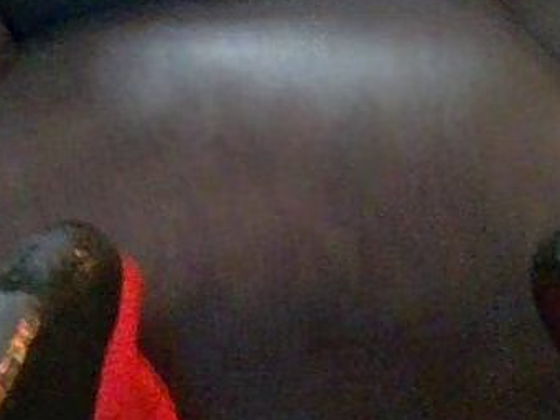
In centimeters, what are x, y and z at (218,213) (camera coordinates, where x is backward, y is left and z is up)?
(-37.5, 3.6, -0.2)

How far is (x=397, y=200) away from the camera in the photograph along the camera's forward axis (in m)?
0.376

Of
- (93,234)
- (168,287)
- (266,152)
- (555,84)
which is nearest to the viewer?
(93,234)

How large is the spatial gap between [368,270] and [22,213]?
207mm

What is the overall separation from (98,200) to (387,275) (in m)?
0.173

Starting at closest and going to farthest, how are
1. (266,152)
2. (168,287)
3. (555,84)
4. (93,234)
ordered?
(93,234) → (168,287) → (266,152) → (555,84)

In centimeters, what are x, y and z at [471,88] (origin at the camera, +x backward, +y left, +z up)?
(-44.4, -12.4, 8.0)

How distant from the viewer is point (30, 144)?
0.447 meters

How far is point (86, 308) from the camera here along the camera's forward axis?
8.2cm

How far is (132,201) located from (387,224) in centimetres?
14.7

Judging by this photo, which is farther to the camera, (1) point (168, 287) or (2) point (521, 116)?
(2) point (521, 116)

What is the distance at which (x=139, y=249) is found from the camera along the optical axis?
0.363 m

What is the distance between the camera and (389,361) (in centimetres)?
35.7

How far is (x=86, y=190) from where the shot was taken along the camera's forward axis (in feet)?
1.305

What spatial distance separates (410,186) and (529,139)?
0.277 feet

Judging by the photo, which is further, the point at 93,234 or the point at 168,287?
the point at 168,287

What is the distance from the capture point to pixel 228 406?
35.4 centimetres

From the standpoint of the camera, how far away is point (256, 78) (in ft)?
1.539

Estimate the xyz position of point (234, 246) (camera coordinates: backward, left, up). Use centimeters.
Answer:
(-36.2, 2.5, -1.9)

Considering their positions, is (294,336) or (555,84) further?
(555,84)

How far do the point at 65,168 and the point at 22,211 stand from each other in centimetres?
4.0

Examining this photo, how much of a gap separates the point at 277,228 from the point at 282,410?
0.327ft

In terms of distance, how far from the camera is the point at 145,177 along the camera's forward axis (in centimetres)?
39.9
